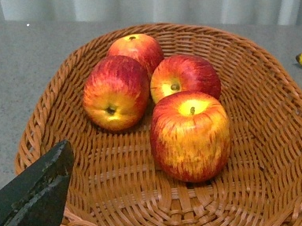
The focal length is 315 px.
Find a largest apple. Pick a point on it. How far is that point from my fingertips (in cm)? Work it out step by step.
Where the fingertips would meet: pixel (198, 145), depth: about 10.2 cm
Largest apple: pixel (189, 136), depth: about 23.8 cm
Forward = object depth - fingertip depth = 23.8 - 10.2 = 13.6 cm
Right of the fingertips: about 0.5 cm
Down from the fingertips: about 2.2 cm
Distance = sqrt(forward^2 + right^2 + down^2) = sqrt(13.6^2 + 0.5^2 + 2.2^2) = 13.8 cm
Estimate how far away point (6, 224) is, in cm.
6.6
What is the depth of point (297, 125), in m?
0.27
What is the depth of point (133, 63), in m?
0.32
